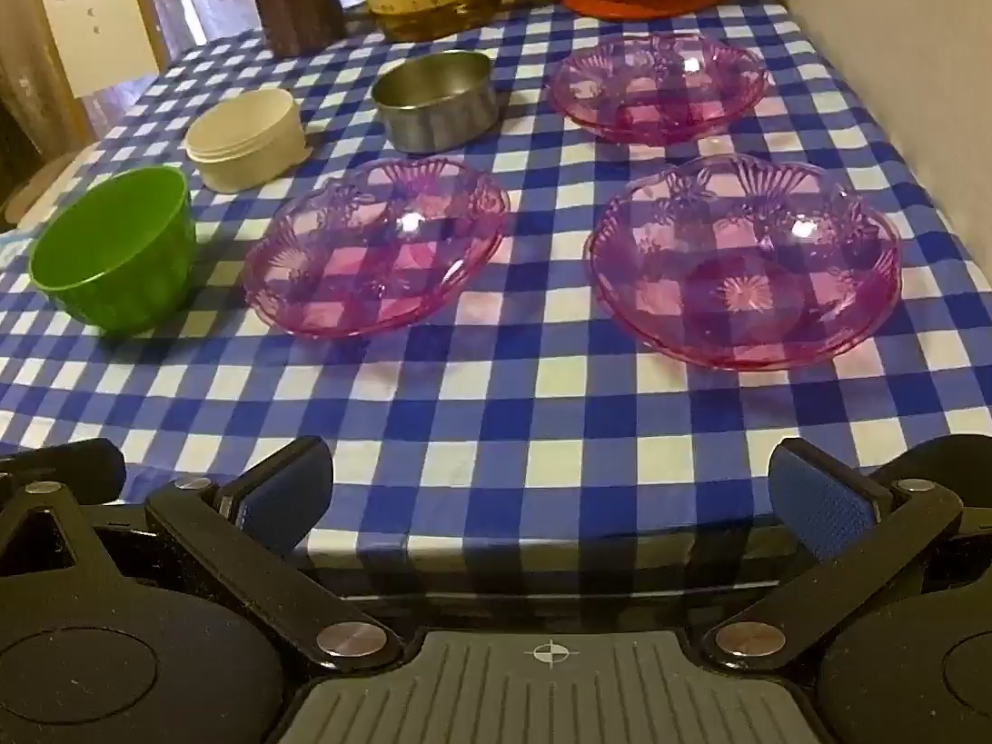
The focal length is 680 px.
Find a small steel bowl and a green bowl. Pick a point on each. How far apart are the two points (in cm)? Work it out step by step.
Small steel bowl: at (458, 101), depth ≈ 55.0 cm
Green bowl: at (134, 223), depth ≈ 49.9 cm
Gap in the image plane ≈ 29.4 cm
Depth gap = 55.0 − 49.9 = 5.1 cm
Distance = √(gap in the image plane² + depth gap²) = √(29.4² + 5.1²) = 29.8 cm
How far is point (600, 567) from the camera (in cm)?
30.9
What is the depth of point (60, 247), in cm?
45.1
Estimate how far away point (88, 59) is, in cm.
145.3
